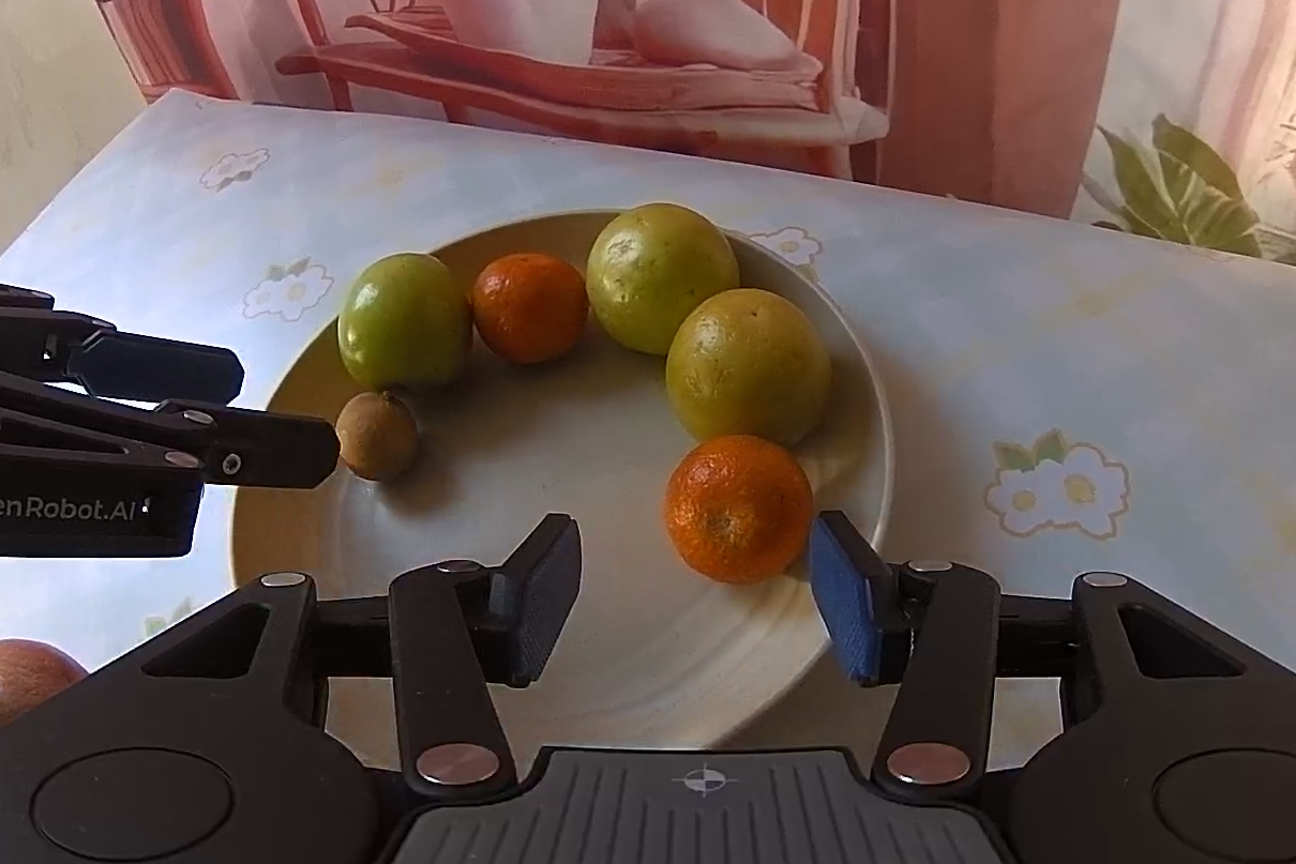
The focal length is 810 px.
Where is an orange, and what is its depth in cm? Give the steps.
Position in the image: (737, 505)
Edge pixels: (718, 581), (758, 438)
Apparent size = √((758 - 718)² + (581 - 438)²) = 148 px
True size ≈ 3.7 cm
Depth = focal length · true size / apparent size = 810 · 3.7 / 148 = 20.2 cm
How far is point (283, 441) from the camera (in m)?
0.175
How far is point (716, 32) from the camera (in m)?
0.399
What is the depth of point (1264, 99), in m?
0.308
